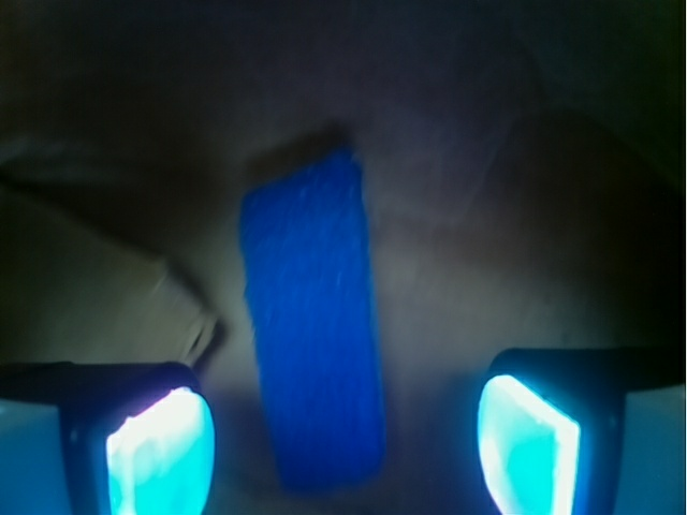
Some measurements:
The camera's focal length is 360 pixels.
[INFO] camera range to the spot at pixel [477, 276]: 90 mm.
[INFO] the spot at pixel [150, 269] observed depth: 95 mm.
[INFO] camera range to the spot at pixel [637, 216]: 88 mm.
[INFO] lens-to-spot at pixel [524, 346] distance: 88 mm.
[INFO] Distance (the spot at pixel [291, 498], the spot at pixel [419, 304]): 59 mm.
